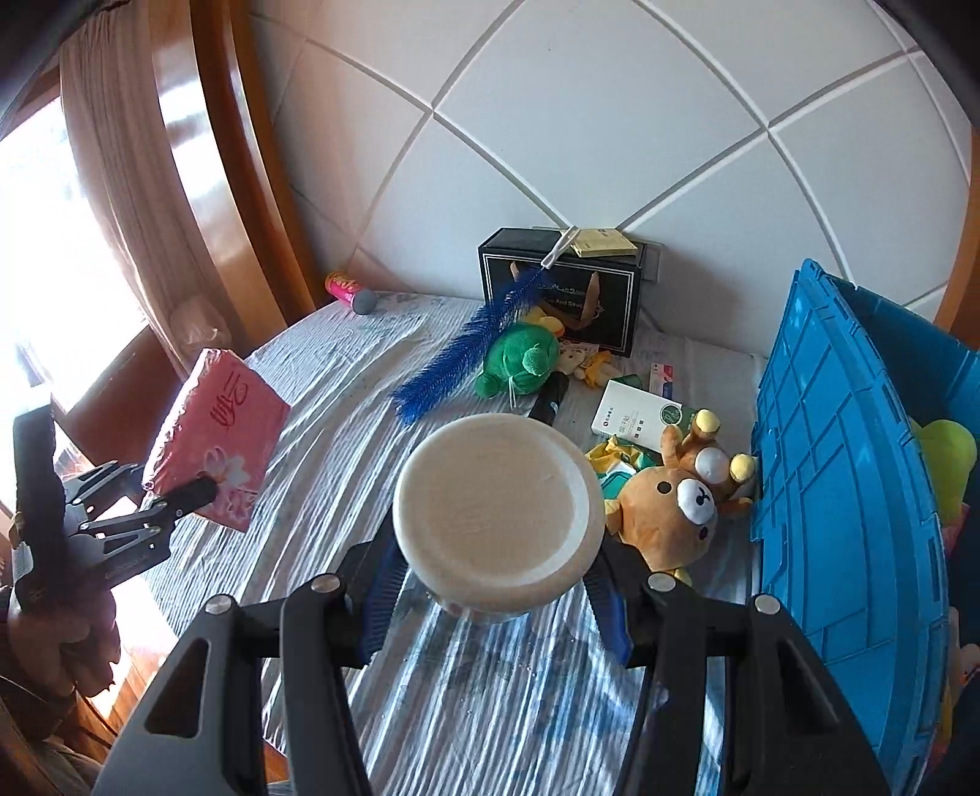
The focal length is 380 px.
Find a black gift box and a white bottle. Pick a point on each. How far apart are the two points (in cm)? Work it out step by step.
Black gift box: pixel (561, 287), depth ≈ 59.4 cm
White bottle: pixel (500, 508), depth ≈ 8.7 cm
Gap across the image ≈ 26.1 cm
Depth gap = 59.4 − 8.7 = 50.7 cm
Straight-line distance = √(gap across the image² + depth gap²) = √(26.1² + 50.7²) = 57.0 cm
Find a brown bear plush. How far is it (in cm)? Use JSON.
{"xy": [674, 501], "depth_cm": 33.9}
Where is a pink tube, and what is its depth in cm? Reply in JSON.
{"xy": [345, 291], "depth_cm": 84.5}
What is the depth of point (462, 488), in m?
0.09
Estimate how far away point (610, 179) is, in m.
0.53
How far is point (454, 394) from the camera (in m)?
0.62
